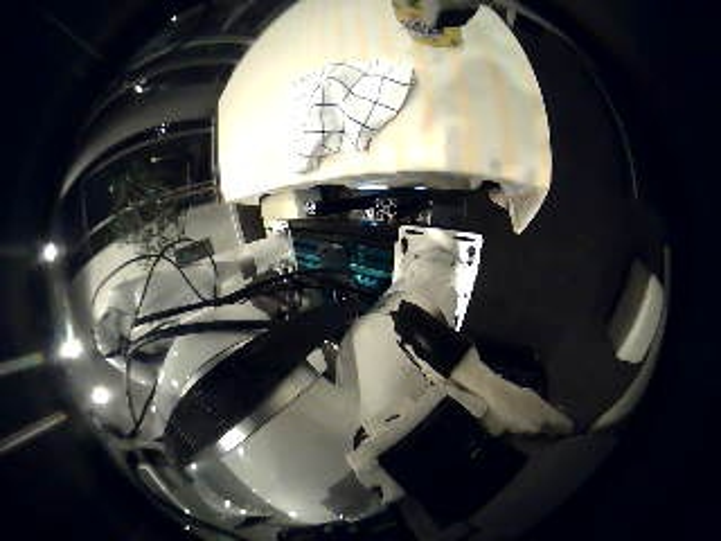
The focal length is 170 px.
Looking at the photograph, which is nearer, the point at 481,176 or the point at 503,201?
the point at 481,176

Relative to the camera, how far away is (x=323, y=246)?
0.413 m

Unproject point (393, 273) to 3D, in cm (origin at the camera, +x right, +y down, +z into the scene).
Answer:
(6.9, 1.7, 33.1)

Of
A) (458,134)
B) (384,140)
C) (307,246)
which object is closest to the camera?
(458,134)

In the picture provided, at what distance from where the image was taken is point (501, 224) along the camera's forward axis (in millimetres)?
665

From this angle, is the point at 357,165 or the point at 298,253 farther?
the point at 298,253

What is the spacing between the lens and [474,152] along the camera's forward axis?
21.0 cm

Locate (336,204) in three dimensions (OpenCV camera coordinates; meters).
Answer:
(-0.064, -0.187, 0.505)

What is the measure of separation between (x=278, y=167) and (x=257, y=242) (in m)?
0.270

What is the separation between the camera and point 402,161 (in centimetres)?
28.9

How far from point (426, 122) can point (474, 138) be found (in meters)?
0.087

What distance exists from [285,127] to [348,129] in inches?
11.46

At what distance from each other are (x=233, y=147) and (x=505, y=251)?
1.548 meters

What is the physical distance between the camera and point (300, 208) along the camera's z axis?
1015 millimetres

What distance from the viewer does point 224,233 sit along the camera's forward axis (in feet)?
8.476

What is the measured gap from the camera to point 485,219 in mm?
708

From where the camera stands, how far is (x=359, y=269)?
37.7 centimetres

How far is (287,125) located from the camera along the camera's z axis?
412mm

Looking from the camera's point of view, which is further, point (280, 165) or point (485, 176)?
point (280, 165)

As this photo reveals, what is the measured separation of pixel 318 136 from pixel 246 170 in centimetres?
59.9

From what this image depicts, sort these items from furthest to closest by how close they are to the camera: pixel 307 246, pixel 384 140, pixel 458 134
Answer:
pixel 307 246
pixel 384 140
pixel 458 134

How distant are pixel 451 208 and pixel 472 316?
2.361ft

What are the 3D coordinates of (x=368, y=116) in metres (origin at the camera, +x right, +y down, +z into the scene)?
(0.020, -0.279, 0.255)
